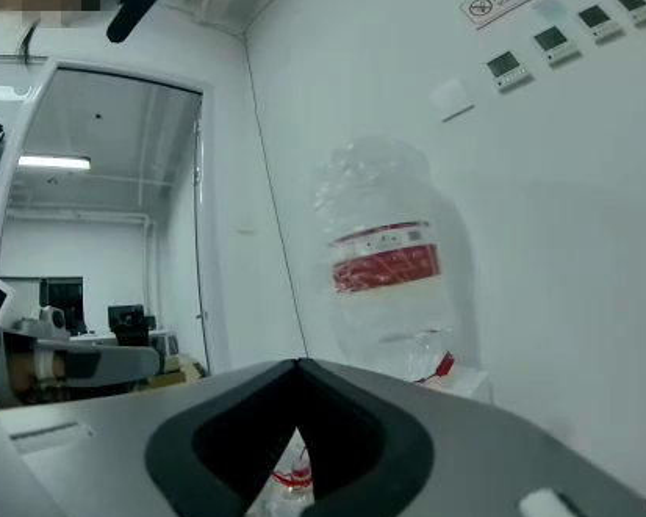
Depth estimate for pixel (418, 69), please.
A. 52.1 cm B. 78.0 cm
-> A
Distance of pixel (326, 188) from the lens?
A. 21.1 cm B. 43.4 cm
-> B
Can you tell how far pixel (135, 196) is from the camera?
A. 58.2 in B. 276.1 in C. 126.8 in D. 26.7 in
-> C
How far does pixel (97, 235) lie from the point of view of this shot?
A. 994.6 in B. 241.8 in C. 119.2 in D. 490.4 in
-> C
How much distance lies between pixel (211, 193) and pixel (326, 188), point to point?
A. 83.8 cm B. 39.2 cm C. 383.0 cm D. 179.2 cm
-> A
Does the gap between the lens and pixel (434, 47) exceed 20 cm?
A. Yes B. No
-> A
